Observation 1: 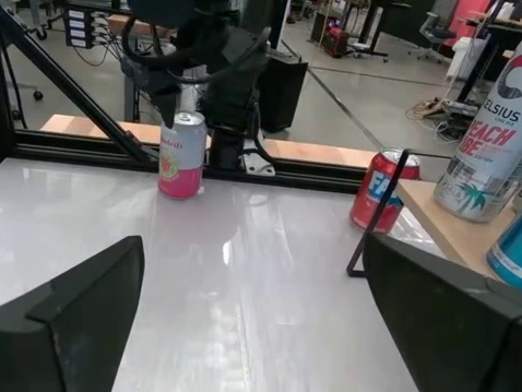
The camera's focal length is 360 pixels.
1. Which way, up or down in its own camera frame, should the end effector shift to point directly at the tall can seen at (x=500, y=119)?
Up.
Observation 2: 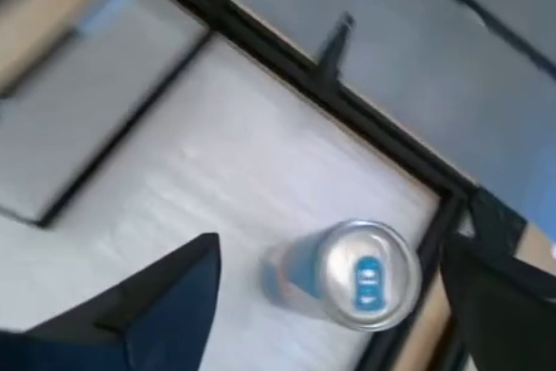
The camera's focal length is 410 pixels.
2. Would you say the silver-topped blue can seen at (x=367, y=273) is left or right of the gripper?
Right.
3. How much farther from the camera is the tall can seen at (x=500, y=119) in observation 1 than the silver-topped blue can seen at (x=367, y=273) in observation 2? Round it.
9 cm.
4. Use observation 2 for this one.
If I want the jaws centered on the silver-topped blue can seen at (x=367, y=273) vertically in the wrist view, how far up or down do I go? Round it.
Down by 5 cm.
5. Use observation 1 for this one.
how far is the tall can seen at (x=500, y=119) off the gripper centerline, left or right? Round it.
Right by 21 cm.
